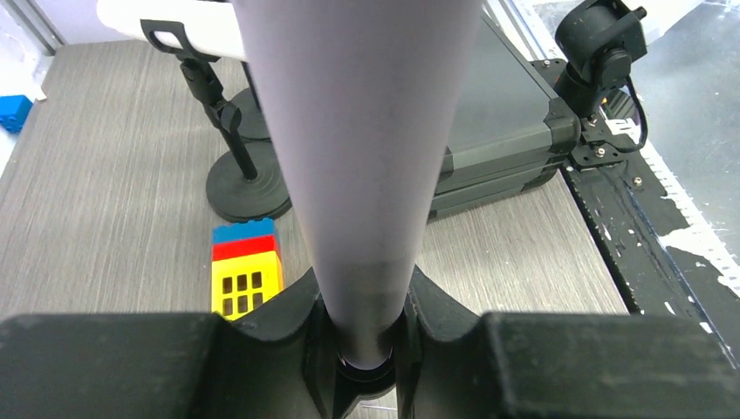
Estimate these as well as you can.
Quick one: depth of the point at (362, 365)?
12.0cm from the camera.
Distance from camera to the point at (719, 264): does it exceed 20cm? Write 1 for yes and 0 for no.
1
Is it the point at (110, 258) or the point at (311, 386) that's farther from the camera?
The point at (110, 258) is more distant.
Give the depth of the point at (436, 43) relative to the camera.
Roughly 3.6cm from the viewpoint.
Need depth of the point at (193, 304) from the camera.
About 38.9cm from the camera.
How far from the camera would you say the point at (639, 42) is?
Close to 40.2cm.
